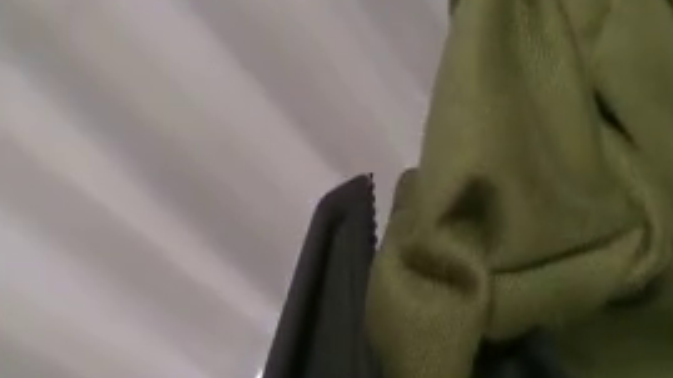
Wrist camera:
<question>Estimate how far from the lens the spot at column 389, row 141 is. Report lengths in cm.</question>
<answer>144.5 centimeters.</answer>
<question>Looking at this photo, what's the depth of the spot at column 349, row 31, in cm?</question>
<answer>130.7 centimeters.</answer>
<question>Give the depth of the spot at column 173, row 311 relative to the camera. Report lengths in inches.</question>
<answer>53.1 inches.</answer>
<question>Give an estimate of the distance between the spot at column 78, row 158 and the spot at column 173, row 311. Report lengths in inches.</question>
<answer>13.1 inches.</answer>
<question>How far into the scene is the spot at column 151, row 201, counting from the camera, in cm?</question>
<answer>124.1 centimeters.</answer>
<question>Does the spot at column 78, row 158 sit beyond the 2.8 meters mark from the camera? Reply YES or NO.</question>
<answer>NO.</answer>
